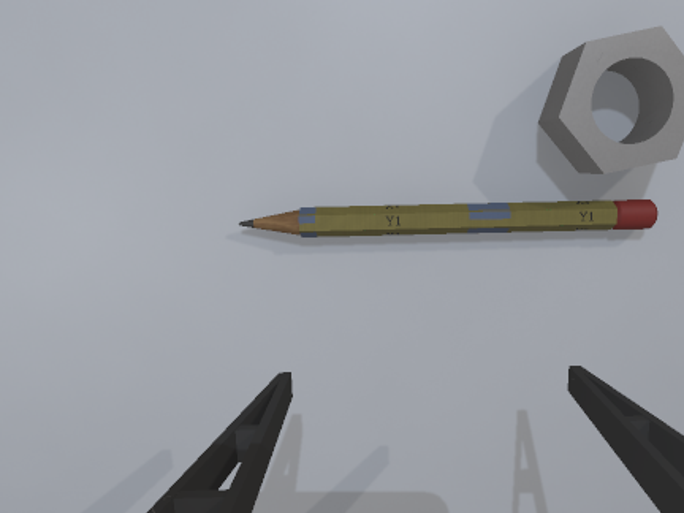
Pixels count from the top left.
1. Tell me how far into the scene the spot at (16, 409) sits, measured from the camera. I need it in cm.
It's 16.4 cm away.
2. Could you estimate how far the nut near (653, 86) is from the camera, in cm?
It's 12.9 cm away.
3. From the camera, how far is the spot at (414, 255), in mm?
149 mm from the camera.
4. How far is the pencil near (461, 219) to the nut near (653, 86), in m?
0.060 m
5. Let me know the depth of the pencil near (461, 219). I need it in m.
It's roughly 0.139 m from the lens.
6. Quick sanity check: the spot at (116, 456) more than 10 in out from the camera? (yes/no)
no
